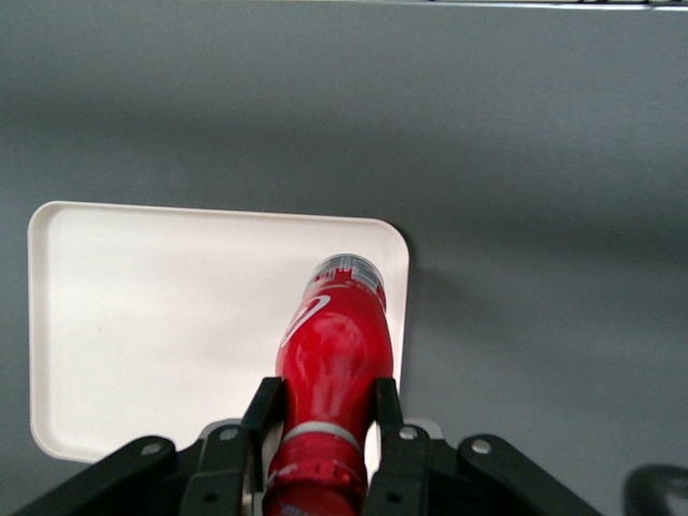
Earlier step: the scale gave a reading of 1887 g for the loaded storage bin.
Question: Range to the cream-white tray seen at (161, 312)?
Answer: It's roughly 39.9cm from the lens.

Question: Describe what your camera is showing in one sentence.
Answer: Black gripper fingers are holding a shiny red bottle over a cream-white tray on a grey surface.

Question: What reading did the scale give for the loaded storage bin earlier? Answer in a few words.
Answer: 1887 g

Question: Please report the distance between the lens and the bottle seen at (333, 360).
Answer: Around 14.5cm.

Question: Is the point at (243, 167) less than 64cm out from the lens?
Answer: Yes.

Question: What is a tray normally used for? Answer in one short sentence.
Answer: It is used for holding or carrying items.

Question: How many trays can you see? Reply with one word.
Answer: One

